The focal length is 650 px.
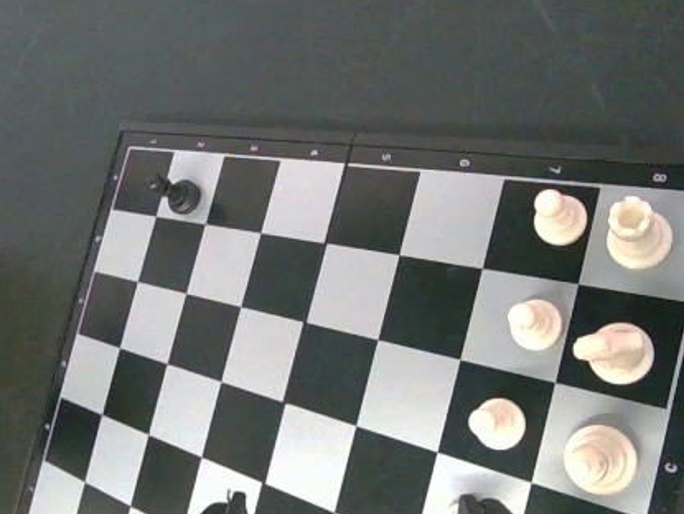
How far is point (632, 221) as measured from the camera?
0.173 metres

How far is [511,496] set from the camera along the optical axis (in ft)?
0.634

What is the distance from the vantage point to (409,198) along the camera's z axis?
0.779 feet

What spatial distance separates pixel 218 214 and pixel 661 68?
0.177m

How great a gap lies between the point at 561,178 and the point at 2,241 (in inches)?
12.83

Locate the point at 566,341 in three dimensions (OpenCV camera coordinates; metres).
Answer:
(0.069, 0.026, 0.198)

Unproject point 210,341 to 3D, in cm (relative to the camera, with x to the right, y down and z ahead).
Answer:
(-5.5, 3.6, 26.6)

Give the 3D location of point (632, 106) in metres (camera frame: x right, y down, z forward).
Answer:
(0.098, -0.050, 0.222)

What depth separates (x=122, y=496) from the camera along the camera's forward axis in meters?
0.270

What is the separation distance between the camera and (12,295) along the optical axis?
36.9 cm

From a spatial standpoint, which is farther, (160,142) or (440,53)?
(160,142)

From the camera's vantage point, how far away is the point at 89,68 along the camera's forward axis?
0.380 metres

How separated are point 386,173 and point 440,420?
3.67 inches

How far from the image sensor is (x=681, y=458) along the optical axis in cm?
17.5

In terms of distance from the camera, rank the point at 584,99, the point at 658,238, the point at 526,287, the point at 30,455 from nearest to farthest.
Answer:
the point at 658,238 < the point at 526,287 < the point at 584,99 < the point at 30,455

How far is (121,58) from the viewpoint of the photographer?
36.8cm

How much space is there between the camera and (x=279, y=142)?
0.275m

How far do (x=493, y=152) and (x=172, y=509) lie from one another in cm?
18.7

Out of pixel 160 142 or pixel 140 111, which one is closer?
pixel 160 142

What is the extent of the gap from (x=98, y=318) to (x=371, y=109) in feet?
0.523

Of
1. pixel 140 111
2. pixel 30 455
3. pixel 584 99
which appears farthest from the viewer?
pixel 140 111

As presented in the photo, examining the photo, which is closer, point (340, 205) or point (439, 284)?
point (439, 284)

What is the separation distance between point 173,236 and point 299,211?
67 mm
